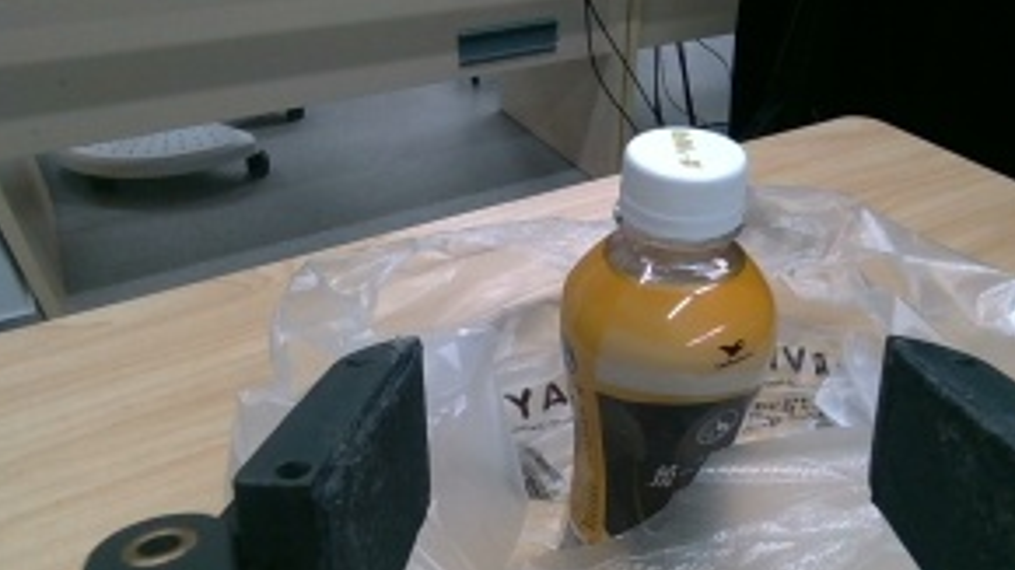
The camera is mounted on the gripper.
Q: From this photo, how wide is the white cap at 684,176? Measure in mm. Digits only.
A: 29
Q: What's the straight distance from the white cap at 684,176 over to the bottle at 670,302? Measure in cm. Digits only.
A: 3.1
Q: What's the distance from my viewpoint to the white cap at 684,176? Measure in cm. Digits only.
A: 17.0
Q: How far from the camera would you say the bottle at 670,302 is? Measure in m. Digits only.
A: 0.184
